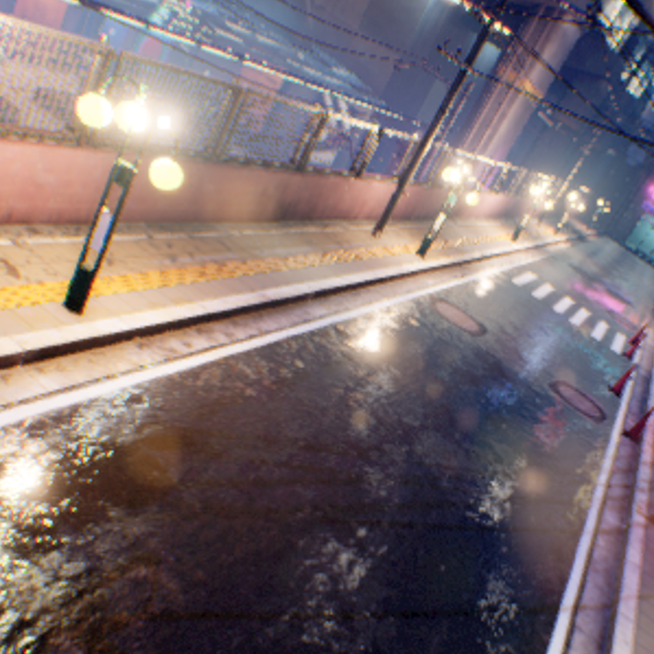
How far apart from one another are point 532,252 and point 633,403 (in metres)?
13.1

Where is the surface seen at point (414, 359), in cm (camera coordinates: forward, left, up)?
(1187, -155, -58)

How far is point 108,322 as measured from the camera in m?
8.04

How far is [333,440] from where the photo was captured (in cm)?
839

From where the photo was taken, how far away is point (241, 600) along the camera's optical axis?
5619mm

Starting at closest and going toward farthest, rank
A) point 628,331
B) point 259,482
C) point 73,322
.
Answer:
1. point 259,482
2. point 73,322
3. point 628,331

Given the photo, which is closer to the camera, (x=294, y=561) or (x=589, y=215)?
(x=294, y=561)

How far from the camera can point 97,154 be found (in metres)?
9.30

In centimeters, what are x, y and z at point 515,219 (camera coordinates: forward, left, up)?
(3233, -891, 495)

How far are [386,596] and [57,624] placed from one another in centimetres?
283

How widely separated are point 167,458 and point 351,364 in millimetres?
4208

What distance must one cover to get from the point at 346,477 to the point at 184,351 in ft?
8.06

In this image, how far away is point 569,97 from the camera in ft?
131

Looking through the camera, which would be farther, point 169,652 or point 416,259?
point 416,259

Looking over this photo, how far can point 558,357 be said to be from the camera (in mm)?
16530

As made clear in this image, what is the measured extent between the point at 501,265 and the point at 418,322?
10.1 metres

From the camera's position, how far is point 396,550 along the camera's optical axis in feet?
23.1

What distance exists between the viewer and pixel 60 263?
8705mm

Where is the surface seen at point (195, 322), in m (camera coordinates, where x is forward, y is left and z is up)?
(9.21, 1.55, 0.01)

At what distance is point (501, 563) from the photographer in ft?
25.1

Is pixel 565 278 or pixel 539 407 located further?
pixel 565 278

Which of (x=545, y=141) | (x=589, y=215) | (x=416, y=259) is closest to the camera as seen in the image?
(x=416, y=259)

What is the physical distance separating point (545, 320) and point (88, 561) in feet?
52.7
